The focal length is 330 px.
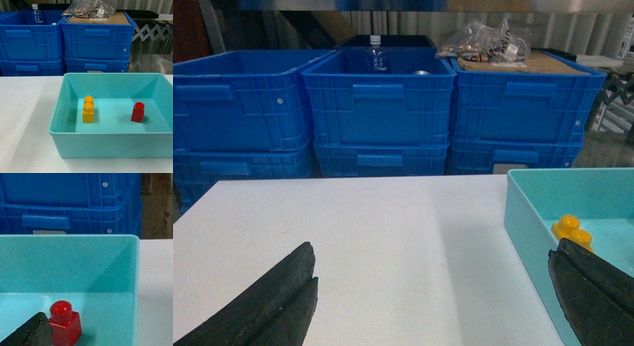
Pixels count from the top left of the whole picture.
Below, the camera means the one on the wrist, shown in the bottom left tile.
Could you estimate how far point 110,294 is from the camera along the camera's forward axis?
506mm

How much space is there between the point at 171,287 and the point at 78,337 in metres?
0.173

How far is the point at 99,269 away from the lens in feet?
1.617

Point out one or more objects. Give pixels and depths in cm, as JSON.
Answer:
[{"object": "blue box", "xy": [124, 284], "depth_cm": 50.0}, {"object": "red block", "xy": [63, 324], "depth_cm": 41.0}]

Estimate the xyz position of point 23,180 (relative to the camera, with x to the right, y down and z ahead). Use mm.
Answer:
(-125, -162, 701)

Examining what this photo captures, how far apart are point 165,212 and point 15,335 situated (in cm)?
106.0

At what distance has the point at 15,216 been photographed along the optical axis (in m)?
0.747

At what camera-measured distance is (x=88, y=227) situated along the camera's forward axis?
2.346ft

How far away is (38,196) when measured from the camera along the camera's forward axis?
71.3 cm

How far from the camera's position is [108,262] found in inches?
19.13

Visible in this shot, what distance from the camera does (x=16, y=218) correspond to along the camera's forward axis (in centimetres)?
74.9

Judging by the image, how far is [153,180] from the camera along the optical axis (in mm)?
1083

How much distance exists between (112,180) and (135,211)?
25.8 centimetres

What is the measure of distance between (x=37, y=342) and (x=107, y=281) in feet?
1.345

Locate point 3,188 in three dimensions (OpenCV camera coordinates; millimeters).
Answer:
(-168, -150, 722)
